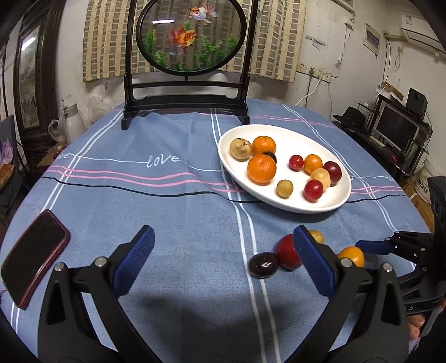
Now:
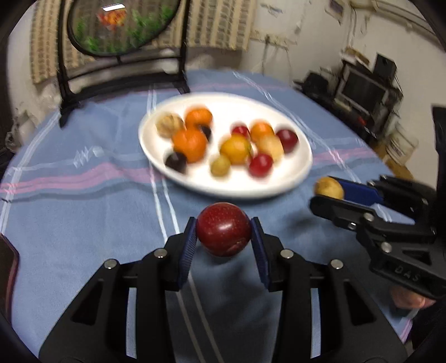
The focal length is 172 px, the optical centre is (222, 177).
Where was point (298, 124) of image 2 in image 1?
[341, 161]
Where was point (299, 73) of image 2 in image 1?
[339, 109]
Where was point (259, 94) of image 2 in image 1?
[308, 130]
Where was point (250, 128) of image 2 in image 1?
[304, 160]
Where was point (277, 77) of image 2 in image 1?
[318, 111]
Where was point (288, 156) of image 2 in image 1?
[333, 186]
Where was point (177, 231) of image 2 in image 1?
[253, 236]
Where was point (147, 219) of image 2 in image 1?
[226, 223]
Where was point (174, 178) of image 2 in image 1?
[255, 193]
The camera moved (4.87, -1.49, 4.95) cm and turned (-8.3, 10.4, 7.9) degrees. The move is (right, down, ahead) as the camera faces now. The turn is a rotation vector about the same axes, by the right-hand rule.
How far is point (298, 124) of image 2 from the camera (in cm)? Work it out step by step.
Match in image 1: (341, 161)
Lens distortion: too large to triangulate
Estimated depth ≈ 33.9 cm
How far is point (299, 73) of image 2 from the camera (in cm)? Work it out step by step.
Match in image 1: (339, 109)
Lens distortion: too large to triangulate
Estimated depth ≈ 114.6 cm
